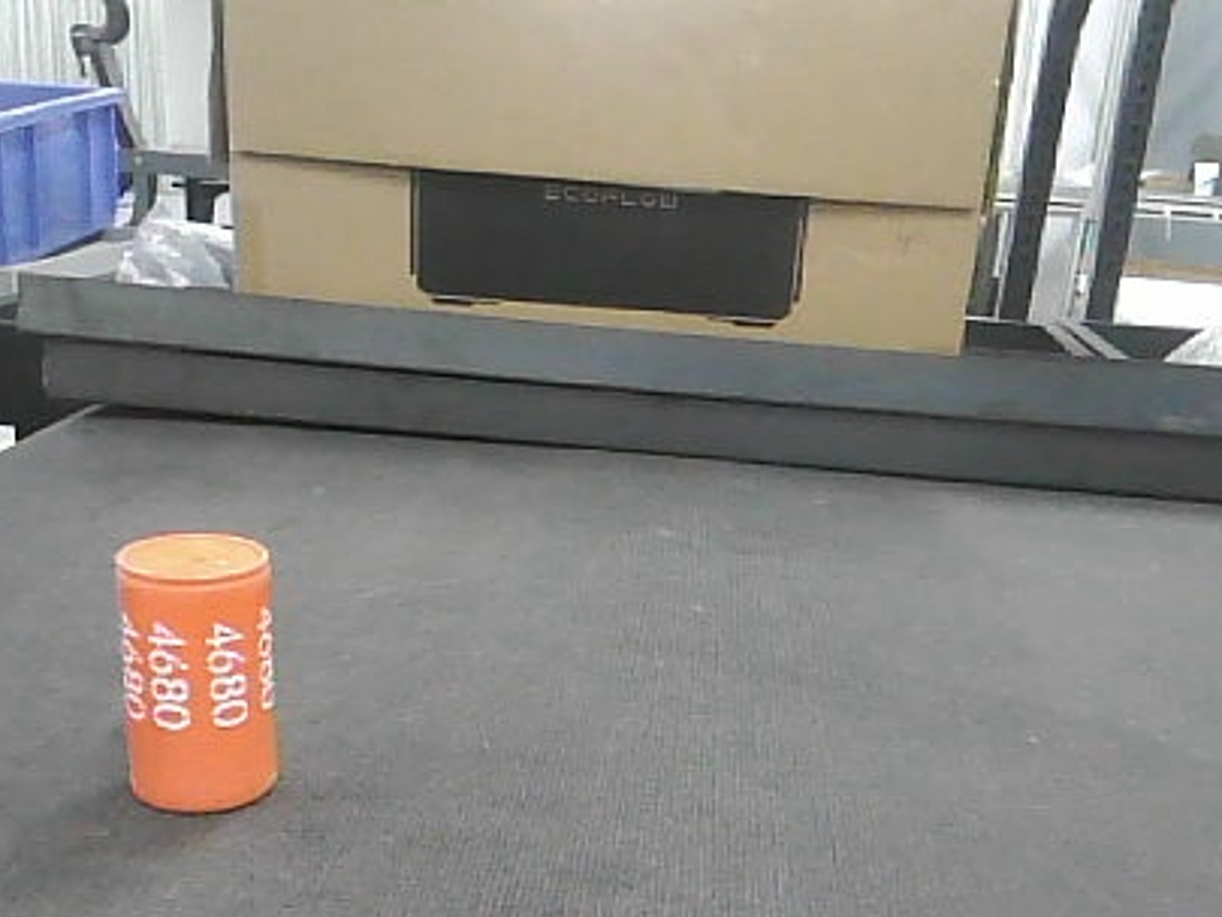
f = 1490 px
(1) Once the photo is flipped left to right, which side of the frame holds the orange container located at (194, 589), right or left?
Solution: right
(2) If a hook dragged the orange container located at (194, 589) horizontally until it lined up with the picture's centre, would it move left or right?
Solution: right
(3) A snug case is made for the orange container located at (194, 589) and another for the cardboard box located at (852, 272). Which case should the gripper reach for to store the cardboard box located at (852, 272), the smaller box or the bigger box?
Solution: the bigger box
